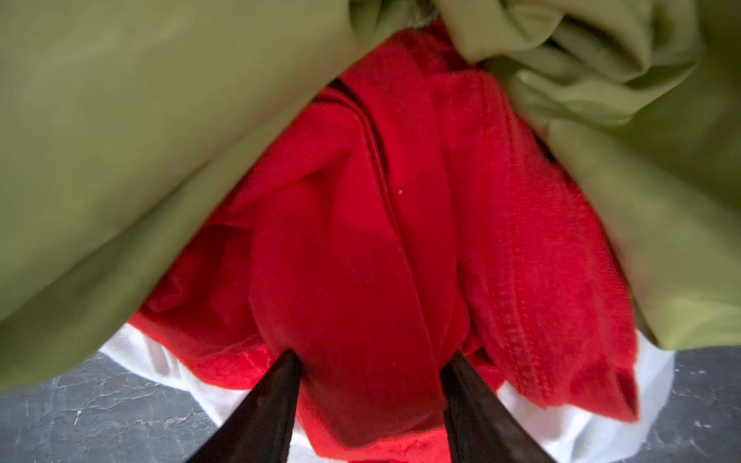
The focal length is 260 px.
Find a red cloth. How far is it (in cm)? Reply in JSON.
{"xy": [405, 240], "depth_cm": 7.3}
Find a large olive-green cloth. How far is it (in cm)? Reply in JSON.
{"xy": [621, 102], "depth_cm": 8.0}
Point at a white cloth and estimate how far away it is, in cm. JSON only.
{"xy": [580, 436], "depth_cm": 10.5}
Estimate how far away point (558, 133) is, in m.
0.077
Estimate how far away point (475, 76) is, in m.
0.077
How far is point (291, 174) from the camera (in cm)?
7.6
